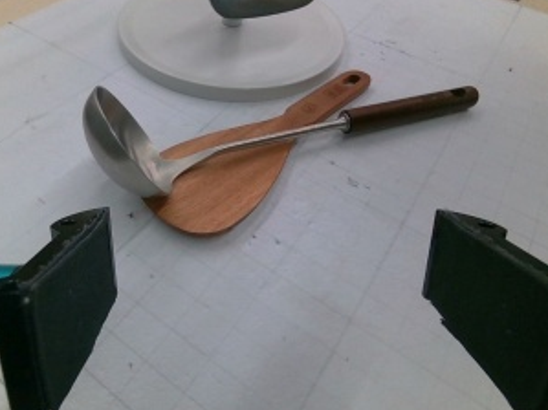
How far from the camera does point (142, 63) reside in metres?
0.313

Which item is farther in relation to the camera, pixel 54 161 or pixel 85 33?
pixel 85 33

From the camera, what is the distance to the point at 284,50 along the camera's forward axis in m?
0.350

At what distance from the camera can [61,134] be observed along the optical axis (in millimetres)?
265

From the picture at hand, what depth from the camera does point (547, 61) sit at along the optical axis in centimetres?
41.8

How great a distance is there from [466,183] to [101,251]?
0.876 feet

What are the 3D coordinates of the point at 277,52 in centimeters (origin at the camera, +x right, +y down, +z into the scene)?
(0.2, -13.2, 34.6)

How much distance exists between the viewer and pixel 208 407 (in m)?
0.175

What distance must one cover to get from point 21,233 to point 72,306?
0.176 m

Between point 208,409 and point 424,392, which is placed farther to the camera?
point 424,392

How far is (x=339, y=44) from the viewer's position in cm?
36.8

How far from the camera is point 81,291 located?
7.7cm

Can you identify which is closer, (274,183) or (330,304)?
(330,304)

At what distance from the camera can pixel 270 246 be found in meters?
0.234

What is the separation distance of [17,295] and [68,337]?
0.057 ft

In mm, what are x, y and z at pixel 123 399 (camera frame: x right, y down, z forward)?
(-68, 88, 171)

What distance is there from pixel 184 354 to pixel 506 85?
1.190ft

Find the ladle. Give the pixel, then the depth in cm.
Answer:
(145, 151), 24.1 cm
